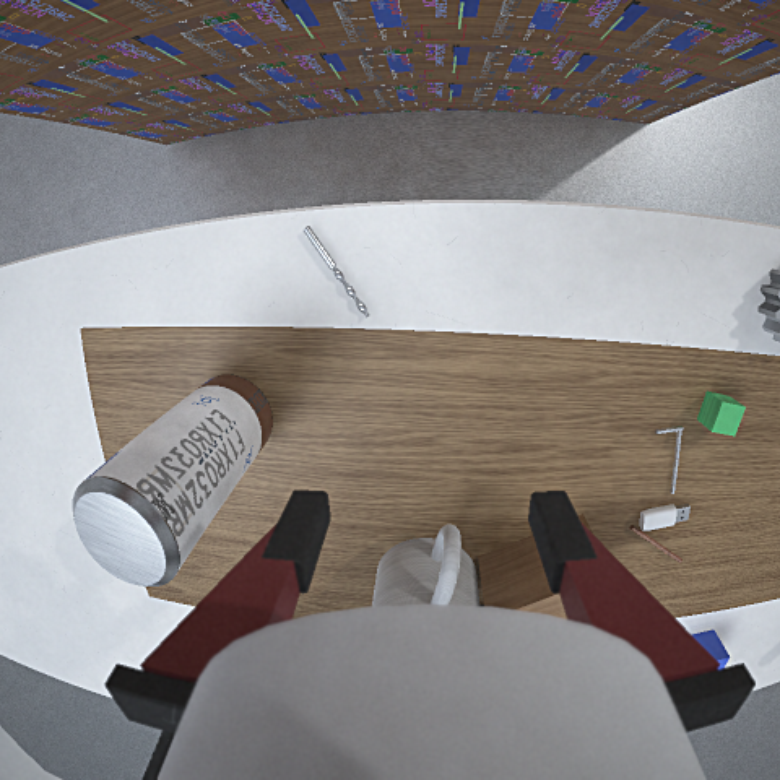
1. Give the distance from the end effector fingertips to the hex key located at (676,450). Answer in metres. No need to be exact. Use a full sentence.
The gap between the jaw tips and the hex key located at (676,450) is about 0.23 m.
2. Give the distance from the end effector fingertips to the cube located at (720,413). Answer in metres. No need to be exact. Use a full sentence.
The gap between the jaw tips and the cube located at (720,413) is about 0.22 m.
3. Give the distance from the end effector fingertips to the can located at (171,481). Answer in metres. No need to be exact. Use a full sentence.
The gap between the jaw tips and the can located at (171,481) is about 0.11 m.
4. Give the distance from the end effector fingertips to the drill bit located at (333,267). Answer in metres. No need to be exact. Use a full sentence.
The gap between the jaw tips and the drill bit located at (333,267) is about 0.16 m.
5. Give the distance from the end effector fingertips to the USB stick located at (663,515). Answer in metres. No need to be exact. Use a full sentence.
The gap between the jaw tips and the USB stick located at (663,515) is about 0.24 m.
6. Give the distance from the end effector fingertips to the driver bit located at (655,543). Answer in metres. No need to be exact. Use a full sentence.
The gap between the jaw tips and the driver bit located at (655,543) is about 0.26 m.
